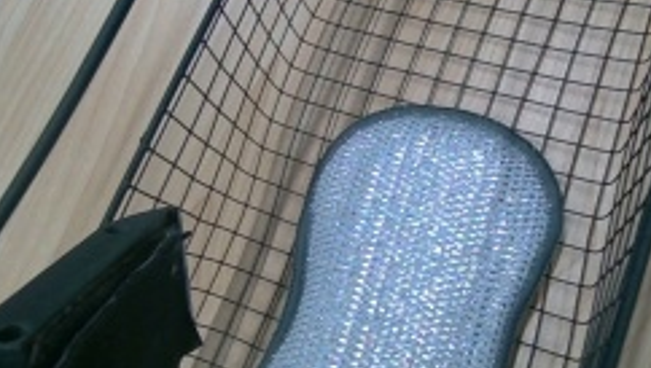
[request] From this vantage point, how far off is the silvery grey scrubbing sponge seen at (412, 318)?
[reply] 7.8 inches.
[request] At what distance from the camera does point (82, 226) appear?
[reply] 11.4 inches.
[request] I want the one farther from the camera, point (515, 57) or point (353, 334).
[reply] Point (515, 57).
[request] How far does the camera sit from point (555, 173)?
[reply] 8.7 inches.
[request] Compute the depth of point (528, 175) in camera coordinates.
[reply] 8.0 inches.
